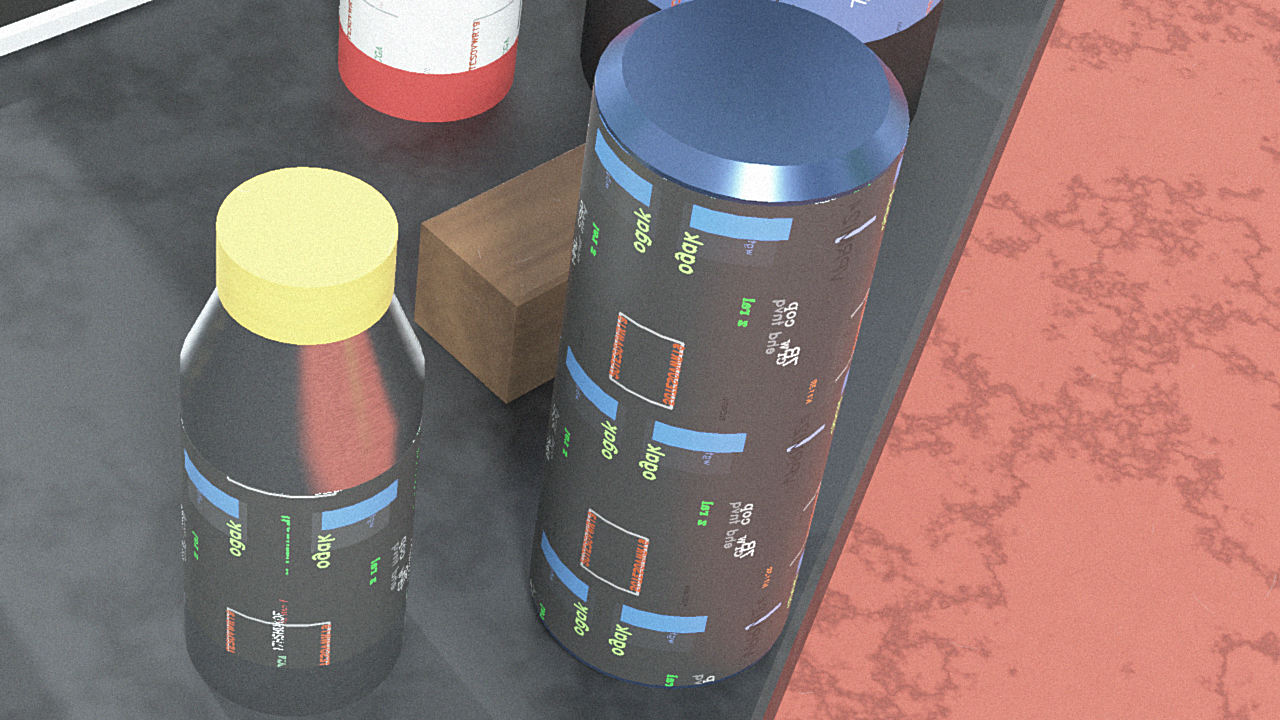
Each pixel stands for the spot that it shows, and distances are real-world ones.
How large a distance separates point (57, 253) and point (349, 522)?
15.2 cm

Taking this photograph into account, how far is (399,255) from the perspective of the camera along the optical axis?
1.850ft

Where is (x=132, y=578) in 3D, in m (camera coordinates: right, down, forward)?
(-0.101, 0.043, 0.488)

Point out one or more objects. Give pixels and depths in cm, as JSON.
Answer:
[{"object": "bottle", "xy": [299, 448], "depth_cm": 41.7}]

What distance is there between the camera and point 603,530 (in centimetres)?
45.3

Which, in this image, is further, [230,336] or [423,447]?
[423,447]

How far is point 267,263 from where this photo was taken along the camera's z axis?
402 millimetres

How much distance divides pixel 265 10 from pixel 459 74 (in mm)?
64

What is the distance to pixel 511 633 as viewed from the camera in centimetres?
48.9

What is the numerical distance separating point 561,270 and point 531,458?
4.1 cm

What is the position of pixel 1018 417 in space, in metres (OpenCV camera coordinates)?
(0.256, 0.039, 1.660)

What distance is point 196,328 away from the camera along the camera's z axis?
16.74 inches

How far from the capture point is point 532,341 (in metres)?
0.525

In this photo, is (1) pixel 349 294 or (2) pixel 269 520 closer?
(1) pixel 349 294

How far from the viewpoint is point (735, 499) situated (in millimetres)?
441

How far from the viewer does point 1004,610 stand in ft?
5.037

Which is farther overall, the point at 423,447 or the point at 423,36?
the point at 423,36

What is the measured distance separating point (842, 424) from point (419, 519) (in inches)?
3.87
